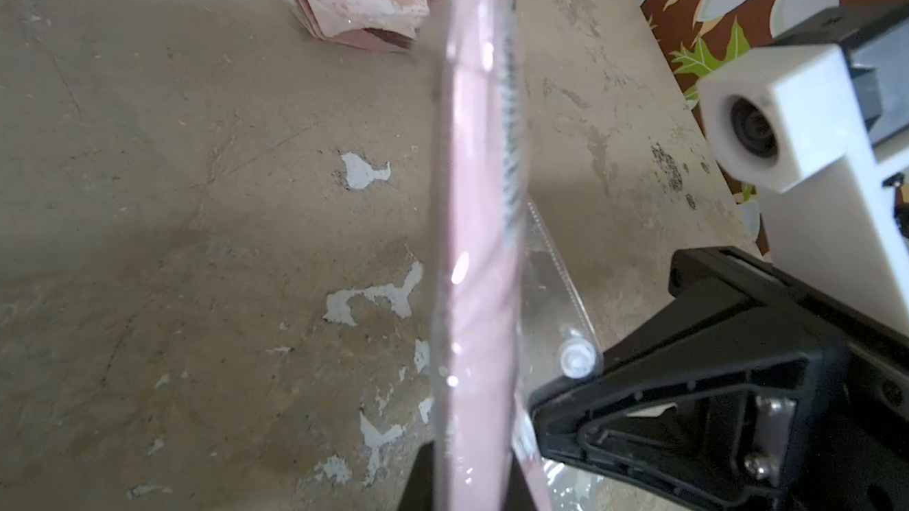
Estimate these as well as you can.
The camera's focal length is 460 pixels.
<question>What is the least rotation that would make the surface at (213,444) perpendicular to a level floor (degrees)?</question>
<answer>90°</answer>
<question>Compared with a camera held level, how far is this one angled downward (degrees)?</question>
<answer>48°</answer>
